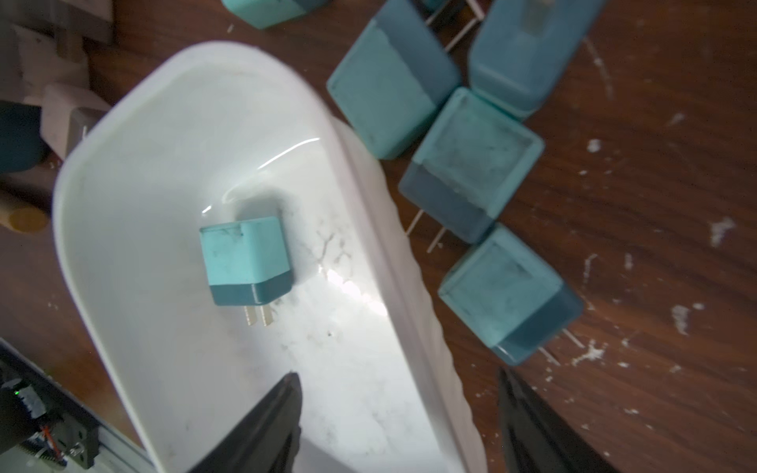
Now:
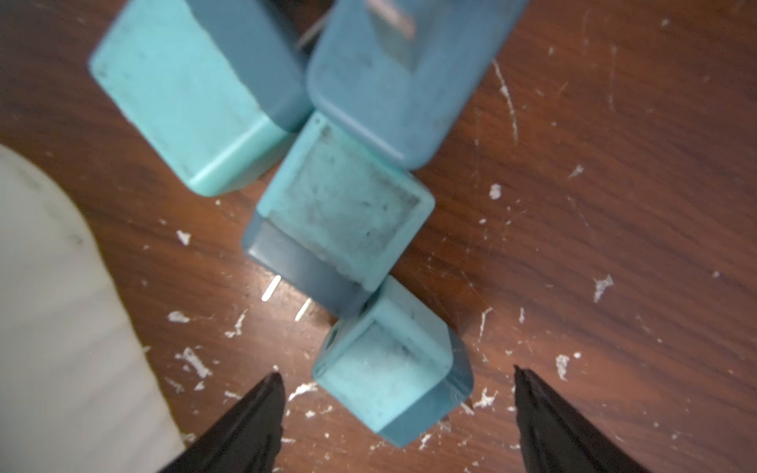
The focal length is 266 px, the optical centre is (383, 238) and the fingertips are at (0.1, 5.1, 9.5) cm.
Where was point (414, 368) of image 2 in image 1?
[527, 285]
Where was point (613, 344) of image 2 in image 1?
[743, 294]
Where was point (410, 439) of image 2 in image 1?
[525, 355]
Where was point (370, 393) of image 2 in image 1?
[489, 308]
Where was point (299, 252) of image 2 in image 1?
[440, 188]
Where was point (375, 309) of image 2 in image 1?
[494, 235]
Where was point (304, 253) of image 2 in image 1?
[444, 189]
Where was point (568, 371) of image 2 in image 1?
[688, 324]
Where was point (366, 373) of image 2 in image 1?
[486, 290]
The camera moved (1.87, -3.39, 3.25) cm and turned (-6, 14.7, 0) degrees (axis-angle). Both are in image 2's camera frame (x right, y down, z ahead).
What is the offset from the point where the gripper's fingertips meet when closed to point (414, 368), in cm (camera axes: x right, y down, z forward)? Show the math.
Same point in image 1: (527, 285)
Lens distortion: small
Without the rotation = (527, 285) rotated by (6, -14.7, 0) degrees = (447, 254)
Parallax in y = 254 - 368 = -114 px
Pixels from centre = 254 - 238 = 16 px
Depth = (focal length × move down - pixels from centre × move ahead) / parallax = (266 × (-3.39) - 16 × 3.25) / (-114) = (-901.74 - 52) / (-114) = -953.74 / (-114) = 8.4 cm
Right of the camera ≈ 1.0 cm
Down from the camera ≈ 3.8 cm
From the fingertips = (right, down, depth) - fingertips = (1.0, 3.8, 8.4) - (0.1, 5.1, 9.5) = (0.9, -1.3, -1.1) cm
Would closing now pinch that exact spot? maybe
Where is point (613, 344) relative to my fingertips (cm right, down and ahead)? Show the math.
Same point in image 1: (743, 294)
Lens distortion: small
Without the rotation = (743, 294) rotated by (6, -14.7, 0) degrees = (594, 256)
Parallax in y = 256 - 344 = -88 px
Pixels from centre = 256 - 238 = 18 px
Depth = (focal length × move down - pixels from centre × move ahead) / parallax = (266 × (-3.39) - 18 × 3.25) / (-88) = (-901.74 - 58.5) / (-88) = -960.24 / (-88) = 10.9 cm
Right of the camera ≈ 9.4 cm
Down from the camera ≈ 4.1 cm
From the fingertips = (right, down, depth) - fingertips = (9.4, 4.1, 10.9) - (0.1, 5.1, 9.5) = (9.3, -1.0, 1.4) cm
Would closing now pinch that exact spot? no
